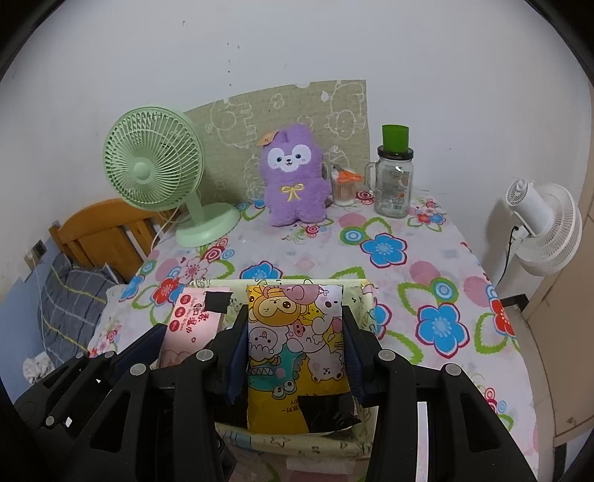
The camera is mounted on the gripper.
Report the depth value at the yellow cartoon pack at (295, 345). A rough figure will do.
10 centimeters
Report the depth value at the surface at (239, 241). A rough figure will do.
46 centimeters
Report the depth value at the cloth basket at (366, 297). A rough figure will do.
19 centimeters
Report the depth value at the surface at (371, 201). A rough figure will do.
50 centimeters
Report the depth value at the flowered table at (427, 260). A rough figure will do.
34 centimeters
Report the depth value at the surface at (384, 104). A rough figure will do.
41 centimeters
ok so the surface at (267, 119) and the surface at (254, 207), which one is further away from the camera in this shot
the surface at (254, 207)
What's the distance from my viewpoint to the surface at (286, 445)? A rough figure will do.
11 centimeters
